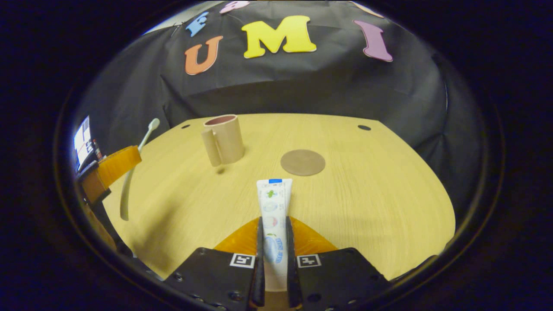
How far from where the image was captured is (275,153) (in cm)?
32.0

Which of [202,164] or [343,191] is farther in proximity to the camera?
[202,164]

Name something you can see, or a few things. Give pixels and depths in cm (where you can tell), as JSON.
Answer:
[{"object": "toothpaste", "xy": [274, 207]}, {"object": "round coaster", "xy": [302, 162], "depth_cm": 28.3}]

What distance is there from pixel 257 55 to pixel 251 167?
62.5 centimetres

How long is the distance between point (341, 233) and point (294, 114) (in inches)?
22.33

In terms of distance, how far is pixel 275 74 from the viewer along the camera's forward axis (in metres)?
0.523

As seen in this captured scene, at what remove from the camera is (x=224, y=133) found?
0.806ft

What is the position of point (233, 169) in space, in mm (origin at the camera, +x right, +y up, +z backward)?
(-91, -25, -278)

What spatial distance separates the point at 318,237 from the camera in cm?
9.4

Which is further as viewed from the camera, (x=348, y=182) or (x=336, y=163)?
(x=336, y=163)

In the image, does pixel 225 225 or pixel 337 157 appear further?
pixel 337 157

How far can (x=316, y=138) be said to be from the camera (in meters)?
0.380

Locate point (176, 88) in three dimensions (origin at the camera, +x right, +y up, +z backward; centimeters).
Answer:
(-73.5, 57.5, -66.2)

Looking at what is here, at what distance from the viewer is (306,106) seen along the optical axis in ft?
1.923

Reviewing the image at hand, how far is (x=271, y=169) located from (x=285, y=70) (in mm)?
526

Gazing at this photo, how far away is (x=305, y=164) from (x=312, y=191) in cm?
8.0

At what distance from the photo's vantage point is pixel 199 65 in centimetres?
55.0

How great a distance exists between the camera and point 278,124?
49.2 centimetres
